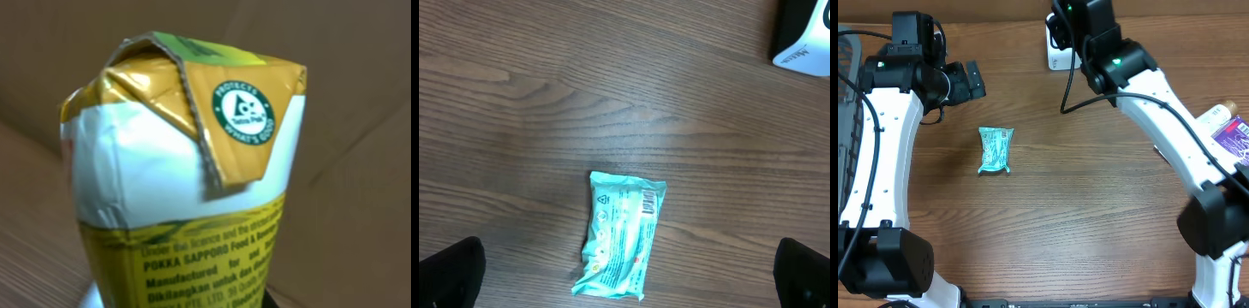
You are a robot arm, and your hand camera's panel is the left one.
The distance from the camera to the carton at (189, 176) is 6 cm.
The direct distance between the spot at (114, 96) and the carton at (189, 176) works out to 2 cm.
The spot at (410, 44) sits 22 cm from the camera.
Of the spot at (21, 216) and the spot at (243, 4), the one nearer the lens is the spot at (243, 4).
